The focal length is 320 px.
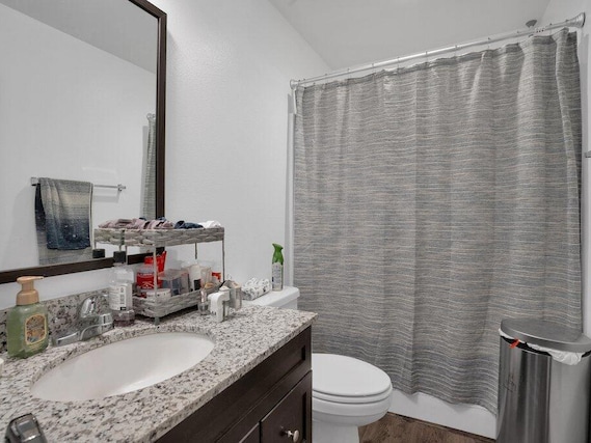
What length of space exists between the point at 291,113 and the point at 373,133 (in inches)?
23.4

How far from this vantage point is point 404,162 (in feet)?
6.31

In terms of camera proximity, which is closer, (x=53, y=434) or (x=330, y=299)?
(x=53, y=434)

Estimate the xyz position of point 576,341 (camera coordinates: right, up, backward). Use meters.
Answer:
(1.15, -0.49, -1.36)

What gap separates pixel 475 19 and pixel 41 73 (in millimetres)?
2452

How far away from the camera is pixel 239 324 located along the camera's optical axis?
1017mm

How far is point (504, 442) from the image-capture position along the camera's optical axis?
1.50 meters

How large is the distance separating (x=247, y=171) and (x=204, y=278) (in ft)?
2.45

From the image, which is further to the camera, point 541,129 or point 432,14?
point 432,14

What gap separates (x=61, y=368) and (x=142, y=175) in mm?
664

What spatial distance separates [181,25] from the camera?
1328 mm

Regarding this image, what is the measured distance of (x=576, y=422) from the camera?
136 cm

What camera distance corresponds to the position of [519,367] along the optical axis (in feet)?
4.69

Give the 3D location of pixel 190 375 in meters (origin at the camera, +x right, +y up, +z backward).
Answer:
(-0.22, -0.33, -0.69)

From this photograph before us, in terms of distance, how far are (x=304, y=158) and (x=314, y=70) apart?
829mm

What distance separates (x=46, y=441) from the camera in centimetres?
44

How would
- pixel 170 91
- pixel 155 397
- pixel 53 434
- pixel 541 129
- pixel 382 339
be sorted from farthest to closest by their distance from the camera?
pixel 382 339 > pixel 541 129 > pixel 170 91 > pixel 155 397 > pixel 53 434

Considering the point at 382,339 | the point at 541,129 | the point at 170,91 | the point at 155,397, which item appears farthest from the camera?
the point at 382,339

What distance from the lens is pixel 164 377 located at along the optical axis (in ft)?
3.08

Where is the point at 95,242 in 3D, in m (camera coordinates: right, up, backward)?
(-0.65, -0.07, -1.04)

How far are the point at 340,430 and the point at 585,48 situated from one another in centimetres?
206

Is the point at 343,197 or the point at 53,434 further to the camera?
the point at 343,197

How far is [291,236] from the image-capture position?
7.42 feet
